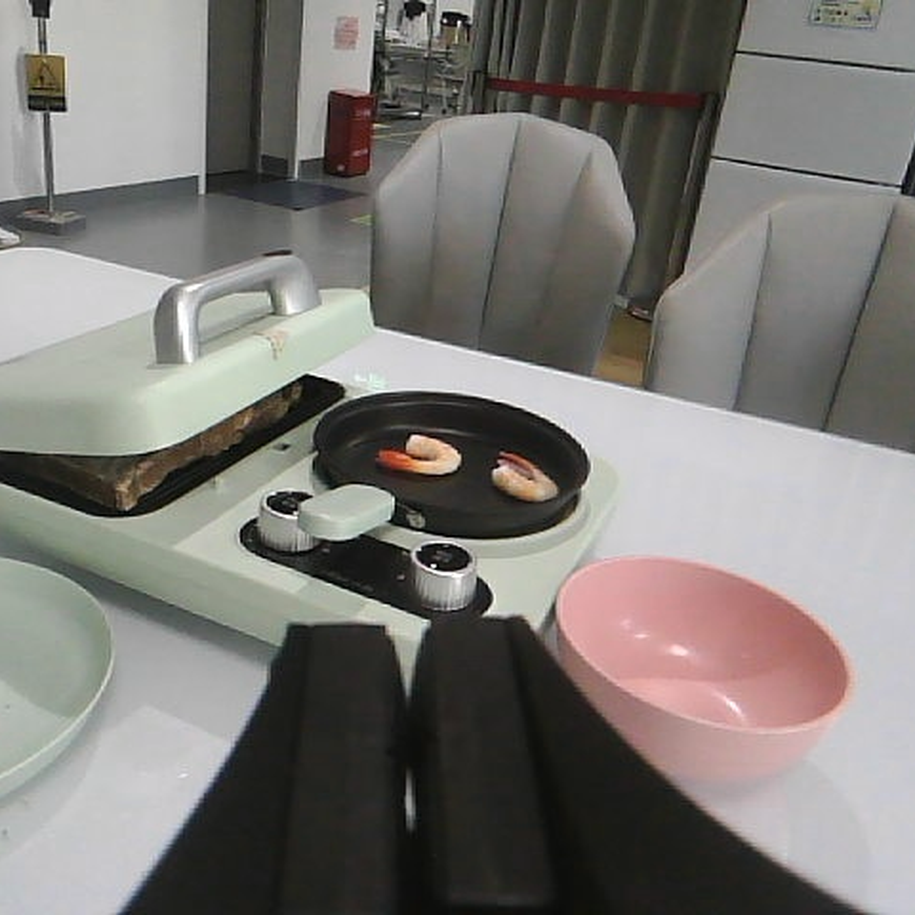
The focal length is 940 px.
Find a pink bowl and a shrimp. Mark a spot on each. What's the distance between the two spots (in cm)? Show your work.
Pink bowl: at (706, 668), depth: about 48.5 cm
Shrimp: at (426, 456), depth: about 58.4 cm
Gap across the image: about 17.6 cm
Depth gap = 58.4 - 48.5 = 9.9 cm
Straight-line distance = sqrt(gap across the image^2 + depth gap^2) = sqrt(17.6^2 + 9.9^2) = 20.2 cm
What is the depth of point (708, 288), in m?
1.256
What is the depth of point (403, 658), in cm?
41.8
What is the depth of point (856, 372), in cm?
125.0
